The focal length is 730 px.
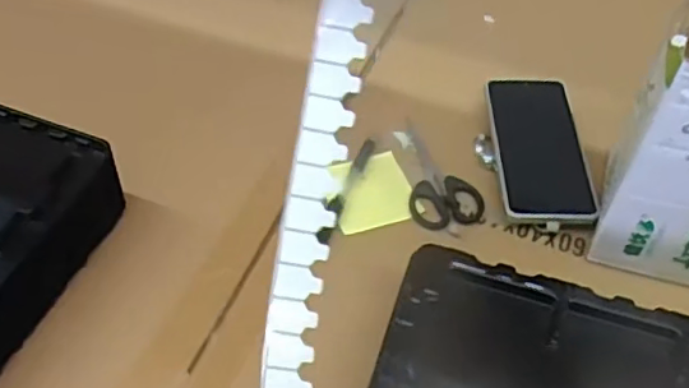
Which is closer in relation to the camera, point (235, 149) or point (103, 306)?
point (103, 306)

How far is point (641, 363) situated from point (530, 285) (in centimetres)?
8.5

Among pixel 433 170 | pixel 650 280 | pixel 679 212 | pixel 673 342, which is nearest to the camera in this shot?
pixel 673 342

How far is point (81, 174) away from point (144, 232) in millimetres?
84

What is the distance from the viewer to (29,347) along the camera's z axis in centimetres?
53.5

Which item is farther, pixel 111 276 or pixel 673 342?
pixel 111 276

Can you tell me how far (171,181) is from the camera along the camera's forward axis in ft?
2.81

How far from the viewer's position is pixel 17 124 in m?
0.59

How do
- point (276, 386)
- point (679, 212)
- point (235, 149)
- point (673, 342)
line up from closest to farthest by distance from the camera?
point (276, 386)
point (673, 342)
point (679, 212)
point (235, 149)

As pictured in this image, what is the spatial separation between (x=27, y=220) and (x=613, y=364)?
41.5cm

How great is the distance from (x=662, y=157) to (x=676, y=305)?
149mm

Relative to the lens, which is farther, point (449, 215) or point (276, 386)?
point (449, 215)

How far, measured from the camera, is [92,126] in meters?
0.86

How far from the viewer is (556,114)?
0.68 m

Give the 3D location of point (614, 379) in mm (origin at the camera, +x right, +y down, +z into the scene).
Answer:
(173, 119, 470)

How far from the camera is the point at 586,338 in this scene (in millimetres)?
489

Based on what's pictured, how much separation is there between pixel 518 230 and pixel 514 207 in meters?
0.02

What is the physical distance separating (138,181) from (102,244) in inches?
10.06

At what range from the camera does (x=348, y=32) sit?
41.8 cm

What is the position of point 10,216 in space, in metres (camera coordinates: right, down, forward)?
(-0.239, 0.016, 0.525)

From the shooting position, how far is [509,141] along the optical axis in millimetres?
664

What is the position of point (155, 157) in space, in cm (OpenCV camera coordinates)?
(-22.3, -4.3, 86.2)

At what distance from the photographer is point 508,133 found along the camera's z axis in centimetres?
66.9
